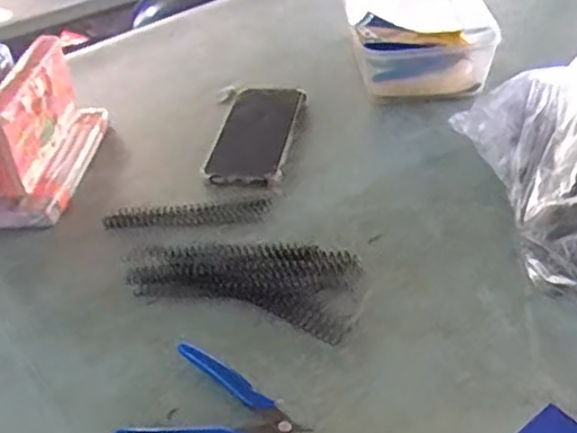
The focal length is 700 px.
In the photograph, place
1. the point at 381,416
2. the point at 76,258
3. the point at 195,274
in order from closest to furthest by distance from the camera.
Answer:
the point at 381,416 < the point at 195,274 < the point at 76,258

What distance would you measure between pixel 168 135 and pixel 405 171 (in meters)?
0.270

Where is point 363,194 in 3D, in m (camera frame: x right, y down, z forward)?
(0.074, -0.022, 0.684)

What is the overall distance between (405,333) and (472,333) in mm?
52

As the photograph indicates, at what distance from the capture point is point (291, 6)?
3.573 feet

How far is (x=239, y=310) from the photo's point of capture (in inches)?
22.38

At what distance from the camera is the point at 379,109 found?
80.7cm

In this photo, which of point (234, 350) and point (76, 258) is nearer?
point (234, 350)

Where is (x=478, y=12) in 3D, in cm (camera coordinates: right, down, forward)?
(24.8, -26.5, 90.5)

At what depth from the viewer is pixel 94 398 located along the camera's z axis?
1.779 ft

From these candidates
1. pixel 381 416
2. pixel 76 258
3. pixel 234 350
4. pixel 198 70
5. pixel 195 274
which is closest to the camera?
pixel 381 416

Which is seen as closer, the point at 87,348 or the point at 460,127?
the point at 87,348

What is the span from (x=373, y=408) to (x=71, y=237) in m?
0.360

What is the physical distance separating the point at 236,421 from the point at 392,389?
112mm

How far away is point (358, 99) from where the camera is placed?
2.713 feet

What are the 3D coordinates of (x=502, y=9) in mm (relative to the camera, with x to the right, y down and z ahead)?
(291, -281, 942)

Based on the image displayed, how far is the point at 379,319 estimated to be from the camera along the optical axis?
54.5cm

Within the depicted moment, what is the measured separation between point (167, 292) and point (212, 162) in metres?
0.186

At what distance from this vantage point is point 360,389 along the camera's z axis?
19.48 inches

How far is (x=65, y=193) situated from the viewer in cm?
73.0

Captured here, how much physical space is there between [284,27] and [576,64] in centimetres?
48.7

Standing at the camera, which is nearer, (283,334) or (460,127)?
(283,334)

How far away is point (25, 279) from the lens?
2.163ft
